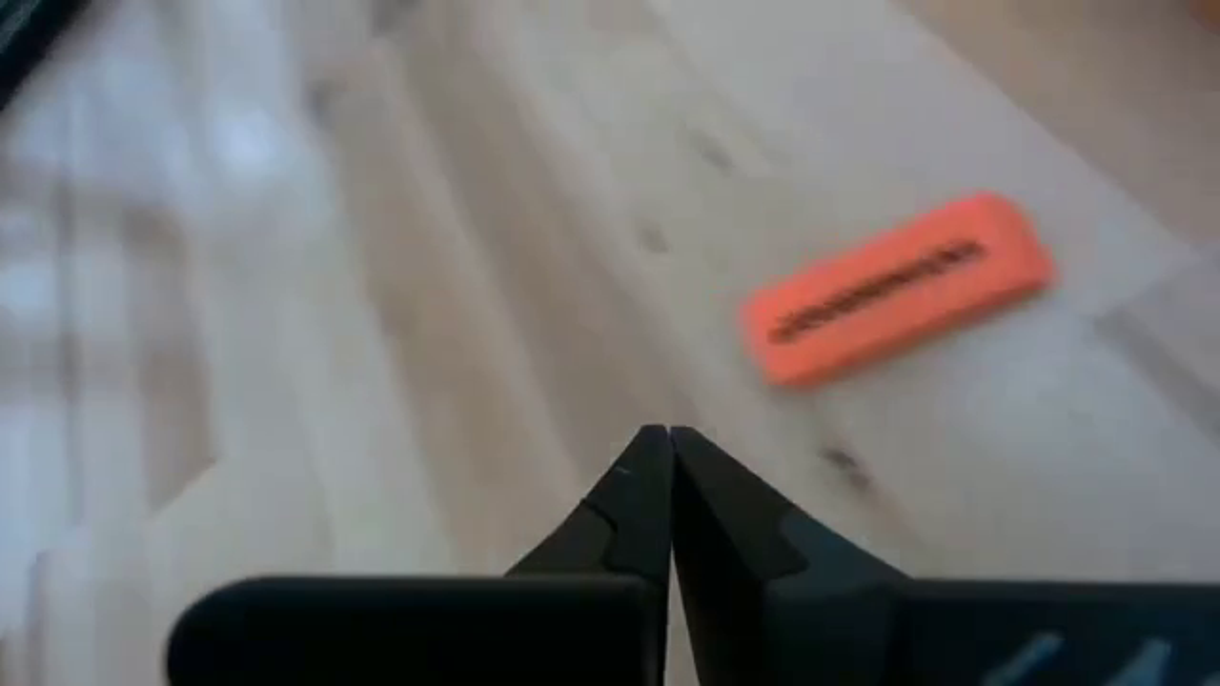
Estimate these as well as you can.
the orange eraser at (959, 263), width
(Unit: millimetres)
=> ~24 millimetres
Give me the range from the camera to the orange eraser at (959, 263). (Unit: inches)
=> ~5.1 inches
